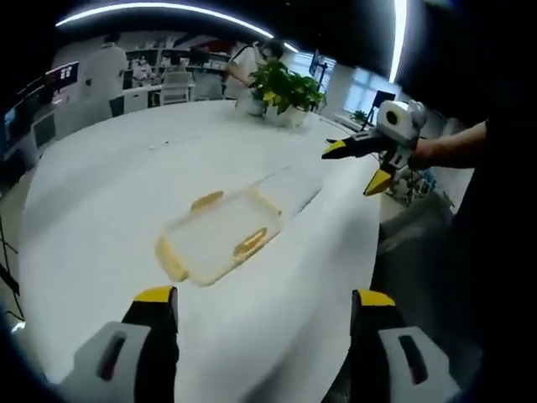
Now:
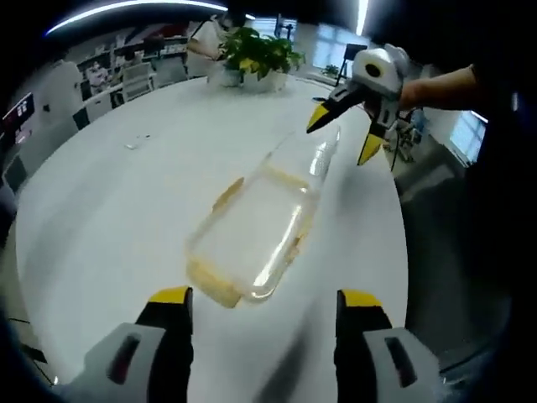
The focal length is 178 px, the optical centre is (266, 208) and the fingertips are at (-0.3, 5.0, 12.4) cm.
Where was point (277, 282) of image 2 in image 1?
[221, 276]
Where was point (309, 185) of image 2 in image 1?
[282, 213]
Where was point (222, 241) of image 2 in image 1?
[191, 235]
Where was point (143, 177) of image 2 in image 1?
[154, 174]
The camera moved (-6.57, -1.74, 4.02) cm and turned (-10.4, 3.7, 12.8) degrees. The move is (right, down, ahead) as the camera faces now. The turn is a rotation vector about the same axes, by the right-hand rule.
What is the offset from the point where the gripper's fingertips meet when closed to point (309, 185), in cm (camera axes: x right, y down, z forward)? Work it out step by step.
In image 1: (282, 213)
Lens distortion: small
Without the rotation = (282, 213) rotated by (10.4, -3.7, -12.8) degrees = (268, 178)
Disparity in x = 268 - 309 = -41 px
Pixels from centre = 268 - 266 = 2 px
Depth = (focal length * move right - pixels from centre * move ahead) / disparity = (178 * (-6.57) - 2 * 4.02) / (-41) = (-1169.46 - 8.04) / (-41) = -1177.5 / (-41) = 28.7 cm
Right of the camera ≈ 7.2 cm
Down from the camera ≈ -3.8 cm
From the fingertips = (right, down, depth) - fingertips = (7.2, -3.8, 28.7) - (-0.3, 5.0, 12.4) = (7.5, -8.8, 16.3) cm
Between the fingers? no
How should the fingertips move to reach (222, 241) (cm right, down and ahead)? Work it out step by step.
In image 1: (191, 235)
Lens distortion: too large to triangulate
Depth ≈ 19.9 cm
Right of the camera = (x - centre x) * depth / focal length = (222 - 266) * 19.9 / 178 = -4.9 cm
Down from the camera = (y - centre y) * depth / focal length = (241 - 208) * 19.9 / 178 = 3.7 cm
From the fingertips = (right, down, depth) - fingertips = (-4.9, 3.7, 19.9) - (-0.3, 5.0, 12.4) = (-4.6, -1.3, 7.5) cm
Between the fingers? no
